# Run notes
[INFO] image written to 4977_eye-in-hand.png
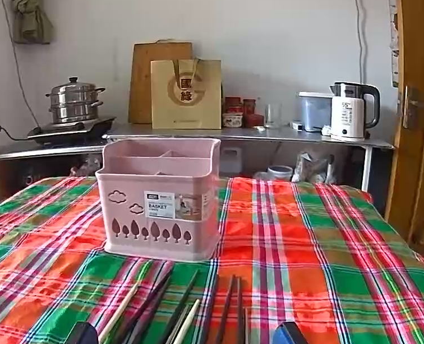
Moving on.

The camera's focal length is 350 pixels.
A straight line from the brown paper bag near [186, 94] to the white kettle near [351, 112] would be 0.70 metres long.
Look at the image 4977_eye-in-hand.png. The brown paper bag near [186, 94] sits 1.52 metres from the camera.
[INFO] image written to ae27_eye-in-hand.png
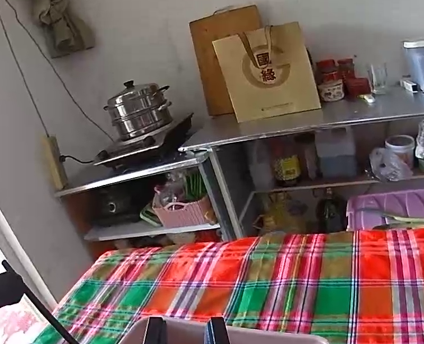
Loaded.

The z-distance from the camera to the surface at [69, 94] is 1.56 metres.
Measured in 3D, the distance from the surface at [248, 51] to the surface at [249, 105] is 0.20 metres.
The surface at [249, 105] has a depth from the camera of 1.23 metres.
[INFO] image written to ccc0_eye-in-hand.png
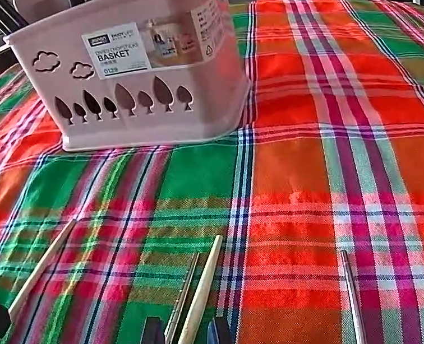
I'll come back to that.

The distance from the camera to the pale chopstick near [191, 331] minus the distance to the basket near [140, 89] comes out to -0.09 metres.
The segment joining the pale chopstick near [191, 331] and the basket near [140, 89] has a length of 0.15 metres.
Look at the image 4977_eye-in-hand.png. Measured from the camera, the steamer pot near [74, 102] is 1.52 metres away.
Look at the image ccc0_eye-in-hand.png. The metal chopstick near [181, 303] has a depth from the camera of 0.14 metres.
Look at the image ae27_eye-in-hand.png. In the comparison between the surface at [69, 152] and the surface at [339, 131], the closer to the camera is the surface at [339, 131].
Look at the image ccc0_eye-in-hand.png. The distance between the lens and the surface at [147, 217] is 0.19 metres.
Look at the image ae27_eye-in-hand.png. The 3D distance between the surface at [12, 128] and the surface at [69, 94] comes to 0.39 metres.
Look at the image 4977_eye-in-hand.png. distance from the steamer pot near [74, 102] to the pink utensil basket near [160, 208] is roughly 1.30 metres
